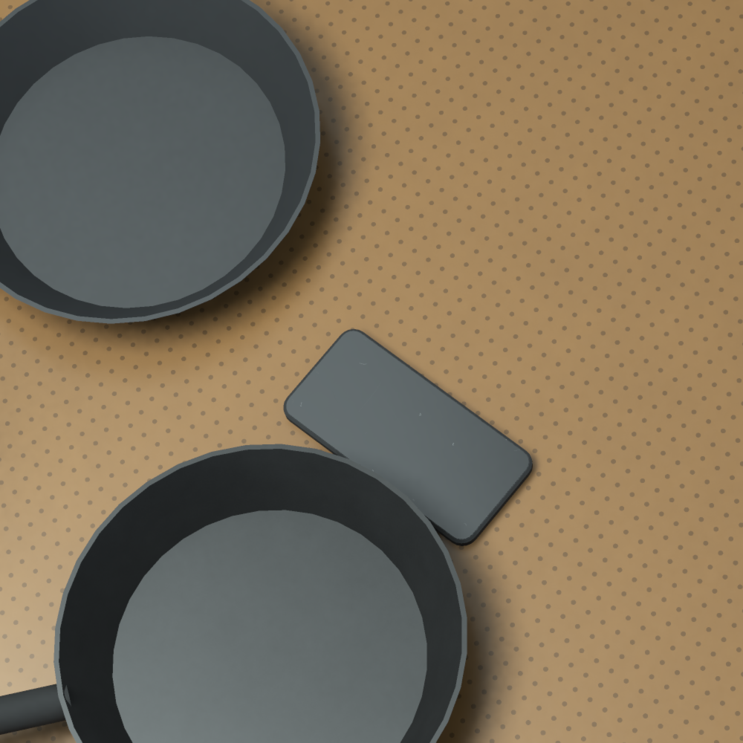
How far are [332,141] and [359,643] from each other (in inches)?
12.88

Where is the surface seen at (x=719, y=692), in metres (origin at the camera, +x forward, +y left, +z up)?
(1.927, -0.200, -0.185)

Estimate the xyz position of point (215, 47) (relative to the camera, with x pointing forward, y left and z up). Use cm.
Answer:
(210.8, 9.8, 20.4)

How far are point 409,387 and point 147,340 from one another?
167 mm

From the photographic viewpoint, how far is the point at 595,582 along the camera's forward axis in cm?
195.9

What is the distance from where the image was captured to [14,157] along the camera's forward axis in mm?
2098

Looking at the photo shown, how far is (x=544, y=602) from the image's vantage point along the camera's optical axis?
1.959m

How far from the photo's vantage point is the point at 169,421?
2.026 meters

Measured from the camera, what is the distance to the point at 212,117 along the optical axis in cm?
209.3

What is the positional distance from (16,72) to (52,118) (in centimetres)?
3.7

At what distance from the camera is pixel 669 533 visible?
1.965 metres

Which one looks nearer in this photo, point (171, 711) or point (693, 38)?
point (171, 711)

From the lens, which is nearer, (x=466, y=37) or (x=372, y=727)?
(x=372, y=727)

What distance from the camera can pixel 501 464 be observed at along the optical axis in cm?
198.4

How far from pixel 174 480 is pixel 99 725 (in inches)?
5.92

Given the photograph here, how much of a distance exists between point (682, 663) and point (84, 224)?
1.521 feet

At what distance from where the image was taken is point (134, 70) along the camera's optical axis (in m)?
2.111

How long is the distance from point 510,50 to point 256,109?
0.163 meters

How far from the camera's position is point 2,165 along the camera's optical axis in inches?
82.56

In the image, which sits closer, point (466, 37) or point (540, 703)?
point (540, 703)

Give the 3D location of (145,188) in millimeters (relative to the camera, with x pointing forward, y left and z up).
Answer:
(2080, 141, 114)
